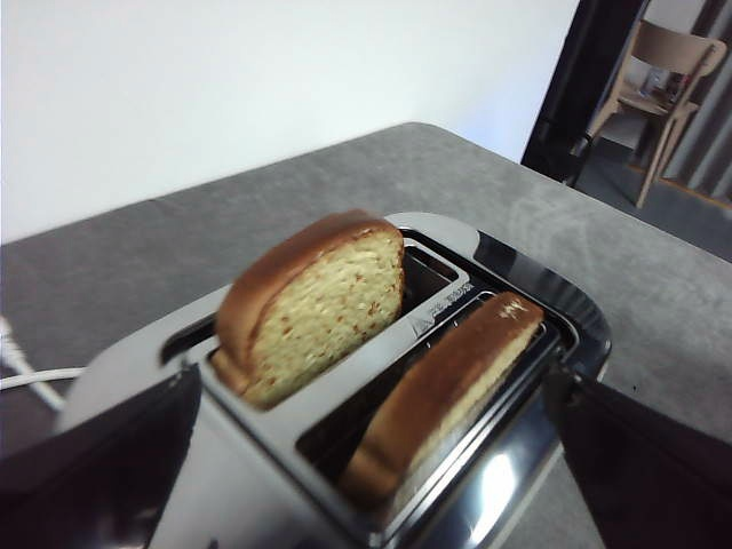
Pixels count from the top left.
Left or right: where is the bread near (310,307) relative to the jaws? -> In this image, the bread near (310,307) sits on the gripper's left.
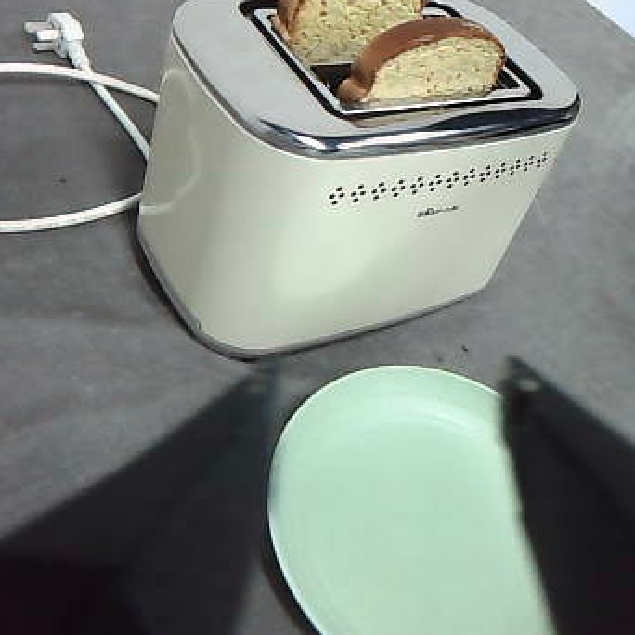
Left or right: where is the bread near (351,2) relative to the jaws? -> In this image, the bread near (351,2) sits on the gripper's left.
